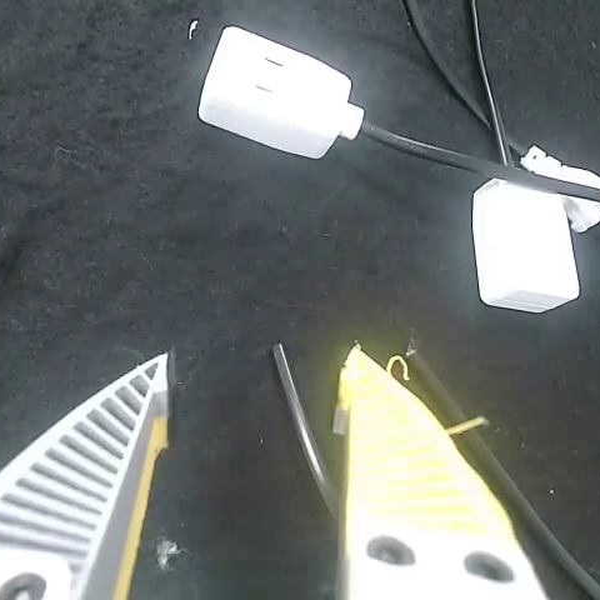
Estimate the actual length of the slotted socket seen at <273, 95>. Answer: 5.7cm.
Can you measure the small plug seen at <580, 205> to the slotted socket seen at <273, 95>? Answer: 13.2cm.
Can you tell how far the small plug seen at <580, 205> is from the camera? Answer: 22.7cm.
